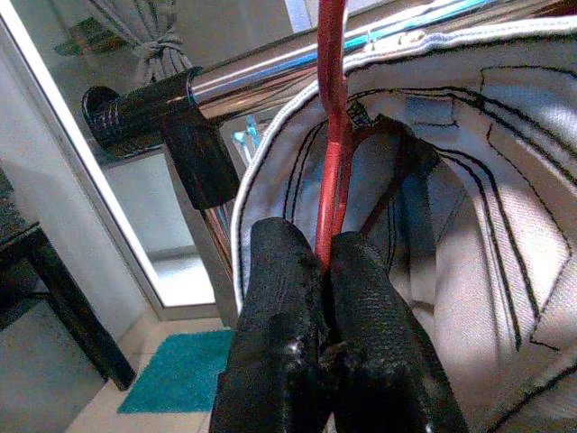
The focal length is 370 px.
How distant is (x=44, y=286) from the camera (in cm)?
101.5

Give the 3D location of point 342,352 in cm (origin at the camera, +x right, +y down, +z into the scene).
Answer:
(0.9, 2.3, 5.9)

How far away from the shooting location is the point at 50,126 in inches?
40.29

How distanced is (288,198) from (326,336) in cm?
6.2

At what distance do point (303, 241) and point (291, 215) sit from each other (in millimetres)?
39

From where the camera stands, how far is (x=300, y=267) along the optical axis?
71 mm

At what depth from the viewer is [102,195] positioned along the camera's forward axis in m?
1.089

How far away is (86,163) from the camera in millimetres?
1065

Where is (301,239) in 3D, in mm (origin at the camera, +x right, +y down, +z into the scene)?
(3, 6, 83)

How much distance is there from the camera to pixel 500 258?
10.8 cm

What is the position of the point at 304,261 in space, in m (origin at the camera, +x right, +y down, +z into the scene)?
(0.003, 0.010, 0.073)

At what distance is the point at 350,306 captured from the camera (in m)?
0.064

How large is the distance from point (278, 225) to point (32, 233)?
1.095 m

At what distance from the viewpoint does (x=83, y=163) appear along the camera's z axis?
1.061 m

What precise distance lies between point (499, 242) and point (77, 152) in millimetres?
1178

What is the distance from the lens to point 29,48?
980mm
